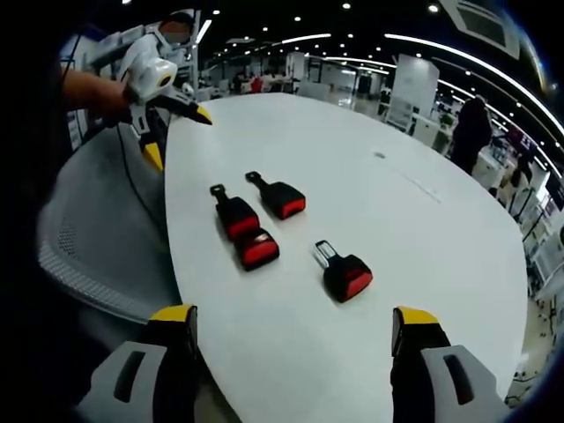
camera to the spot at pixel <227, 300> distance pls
Roughly 203mm
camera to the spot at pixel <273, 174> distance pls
Roughly 407mm
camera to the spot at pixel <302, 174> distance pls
Roughly 414mm
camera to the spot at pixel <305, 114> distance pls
Roughly 862mm
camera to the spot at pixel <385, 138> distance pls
Roughly 718mm
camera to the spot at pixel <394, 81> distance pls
Roughly 2970mm
